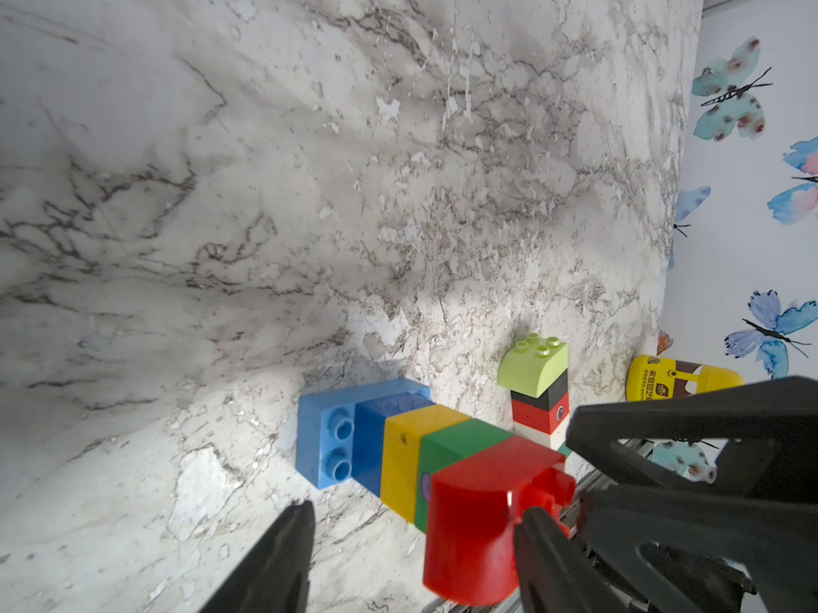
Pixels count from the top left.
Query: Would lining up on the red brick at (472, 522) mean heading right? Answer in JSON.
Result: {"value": true}
